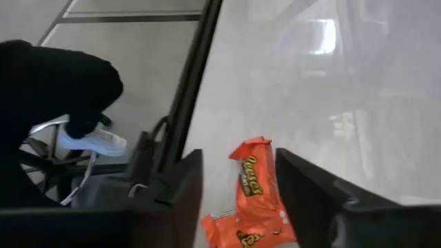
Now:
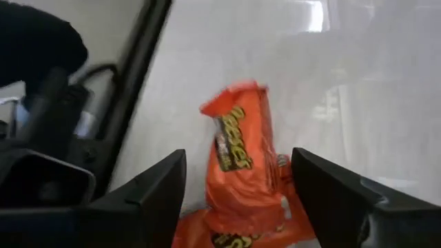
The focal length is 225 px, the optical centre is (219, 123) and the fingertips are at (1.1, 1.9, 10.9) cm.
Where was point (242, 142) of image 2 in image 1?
[255, 178]
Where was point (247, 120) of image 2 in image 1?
[258, 164]
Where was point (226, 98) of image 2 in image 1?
[244, 148]
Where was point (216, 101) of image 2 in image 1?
[238, 150]
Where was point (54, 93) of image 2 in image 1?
[143, 145]
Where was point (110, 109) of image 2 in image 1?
[166, 150]
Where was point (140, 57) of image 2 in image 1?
[184, 116]
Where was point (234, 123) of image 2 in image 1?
[250, 166]
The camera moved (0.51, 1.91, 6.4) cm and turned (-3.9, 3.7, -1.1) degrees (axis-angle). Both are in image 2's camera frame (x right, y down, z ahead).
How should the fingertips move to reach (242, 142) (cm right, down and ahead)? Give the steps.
Same point in image 1: (255, 178)
Lens distortion: small
Corrected for the turn = (255, 178) rotated by (3.9, -3.7, 1.1) degrees = (239, 162)
Disparity in y = 162 - 142 = 20 px
Pixels from centre = 162 - 123 = 39 px
Depth = (focal length * move down - pixels from centre * move ahead) / disparity = (225 * 1.91 - 39 * 6.4) / 20 = (429.75 - 249.6) / 20 = 180.15 / 20 = 9.0 cm
Right of the camera = (x - centre x) * depth / focal length = (242 - 219) * 9.0 / 225 = 0.9 cm
Down from the camera = (y - centre y) * depth / focal length = (142 - 123) * 9.0 / 225 = 0.8 cm
From the fingertips = (right, down, depth) - fingertips = (0.9, 0.8, 9.0) - (1.1, 1.9, 10.9) = (-0.2, -1.1, -1.9) cm
Between the fingers? maybe
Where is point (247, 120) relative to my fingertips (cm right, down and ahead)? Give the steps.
Same point in image 1: (258, 164)
Lens distortion: small
Corrected for the turn = (258, 164) rotated by (3.9, -3.7, 1.1) degrees = (242, 149)
Disparity in y = 149 - 120 = 29 px
Pixels from centre = 149 - 123 = 26 px
Depth = (focal length * move down - pixels from centre * move ahead) / disparity = (225 * 1.91 - 26 * 6.4) / 29 = (429.75 - 166.4) / 29 = 263.35 / 29 = 9.1 cm
Right of the camera = (x - centre x) * depth / focal length = (247 - 219) * 9.1 / 225 = 1.1 cm
Down from the camera = (y - centre y) * depth / focal length = (120 - 123) * 9.1 / 225 = -0.1 cm
From the fingertips = (right, down, depth) - fingertips = (1.1, -0.1, 9.1) - (1.1, 1.9, 10.9) = (0.0, -2.0, -1.8) cm
Between the fingers? no
